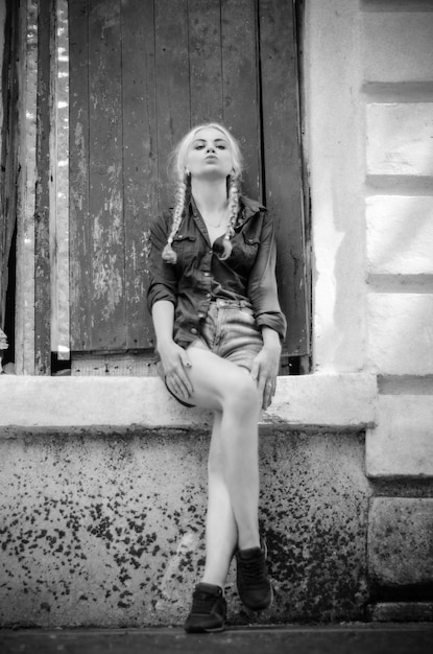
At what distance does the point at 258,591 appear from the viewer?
312cm

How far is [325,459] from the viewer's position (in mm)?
3713

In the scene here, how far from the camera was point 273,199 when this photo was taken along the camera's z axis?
4102 millimetres

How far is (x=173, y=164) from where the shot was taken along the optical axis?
411cm

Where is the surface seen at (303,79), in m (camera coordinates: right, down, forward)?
(0.46, -1.32, 4.21)

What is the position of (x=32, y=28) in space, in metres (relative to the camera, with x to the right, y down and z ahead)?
(-1.00, -1.62, 4.28)

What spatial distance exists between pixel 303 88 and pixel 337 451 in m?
1.93

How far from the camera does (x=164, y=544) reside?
3.62 m

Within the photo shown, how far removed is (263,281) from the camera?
3.65m

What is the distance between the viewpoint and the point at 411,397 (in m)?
3.70

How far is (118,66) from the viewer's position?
165 inches

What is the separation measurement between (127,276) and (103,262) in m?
0.14

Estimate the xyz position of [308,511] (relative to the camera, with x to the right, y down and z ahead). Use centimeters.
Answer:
(43, 86, 367)

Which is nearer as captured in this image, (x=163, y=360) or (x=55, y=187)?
(x=163, y=360)

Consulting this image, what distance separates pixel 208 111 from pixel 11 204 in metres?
1.15

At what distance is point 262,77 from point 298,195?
0.68 metres

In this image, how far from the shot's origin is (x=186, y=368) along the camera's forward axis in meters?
3.41

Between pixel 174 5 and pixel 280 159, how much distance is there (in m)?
1.02

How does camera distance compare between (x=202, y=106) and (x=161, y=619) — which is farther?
(x=202, y=106)

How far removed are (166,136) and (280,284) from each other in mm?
989
